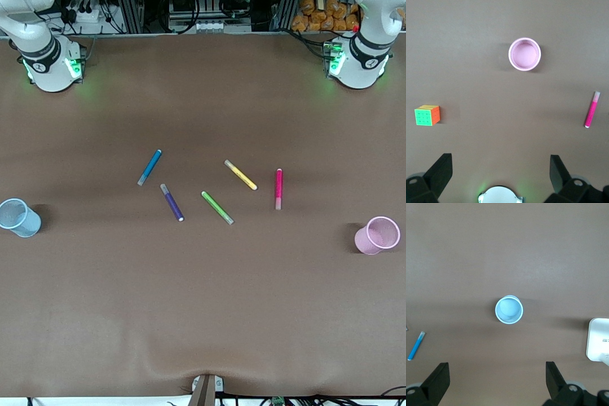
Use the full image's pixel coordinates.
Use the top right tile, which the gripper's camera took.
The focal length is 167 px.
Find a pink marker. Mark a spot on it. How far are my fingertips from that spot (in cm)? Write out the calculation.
Where the fingertips would meet: at (501, 164), depth ≈ 16.4 cm
Pink marker: at (592, 109), depth ≈ 57.6 cm
Forward = object depth - fingertip depth = 57.6 - 16.4 = 41.2 cm
Right of the fingertips ≈ 29.2 cm
Down from the fingertips ≈ -3.7 cm
Distance = √(forward² + right² + down²) = √(41.2² + 29.2² + (-3.7)²) = 50.6 cm
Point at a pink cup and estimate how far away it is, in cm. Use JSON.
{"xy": [511, 54], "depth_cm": 49.0}
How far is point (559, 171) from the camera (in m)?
0.12
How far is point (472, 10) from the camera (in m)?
0.54
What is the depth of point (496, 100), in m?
0.60
